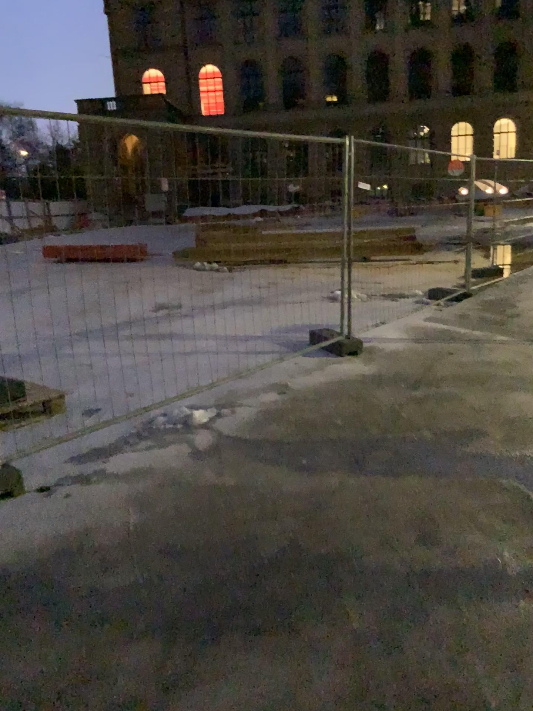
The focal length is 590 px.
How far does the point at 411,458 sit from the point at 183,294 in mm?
1834

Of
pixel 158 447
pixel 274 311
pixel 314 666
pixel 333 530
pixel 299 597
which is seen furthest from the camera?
pixel 274 311

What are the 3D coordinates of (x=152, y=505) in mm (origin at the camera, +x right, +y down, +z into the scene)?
(-564, 790, 2955)

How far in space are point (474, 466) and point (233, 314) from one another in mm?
2024

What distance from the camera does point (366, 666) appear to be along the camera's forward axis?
1903mm

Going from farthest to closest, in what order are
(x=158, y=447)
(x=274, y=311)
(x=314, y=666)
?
(x=274, y=311) > (x=158, y=447) > (x=314, y=666)

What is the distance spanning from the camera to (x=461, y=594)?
224cm

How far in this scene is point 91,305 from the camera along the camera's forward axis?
354 centimetres

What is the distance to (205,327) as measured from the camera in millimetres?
4246

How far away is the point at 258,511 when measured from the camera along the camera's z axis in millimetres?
2875

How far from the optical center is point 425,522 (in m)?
2.73

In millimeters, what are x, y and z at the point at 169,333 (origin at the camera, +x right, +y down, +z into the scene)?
(-650, -97, 4000)

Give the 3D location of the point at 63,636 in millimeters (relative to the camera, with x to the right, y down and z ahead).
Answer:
(-710, 1016, 2080)

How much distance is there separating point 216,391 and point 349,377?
1087 mm

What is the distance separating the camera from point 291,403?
14.1ft

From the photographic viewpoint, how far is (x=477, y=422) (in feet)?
12.8

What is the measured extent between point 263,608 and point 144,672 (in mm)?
487

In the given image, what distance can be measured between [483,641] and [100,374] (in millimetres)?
2543

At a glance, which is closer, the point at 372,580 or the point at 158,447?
the point at 372,580

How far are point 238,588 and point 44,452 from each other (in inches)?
66.9

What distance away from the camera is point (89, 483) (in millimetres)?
3205

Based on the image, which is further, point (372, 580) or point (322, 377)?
point (322, 377)

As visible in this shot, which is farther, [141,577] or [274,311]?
[274,311]
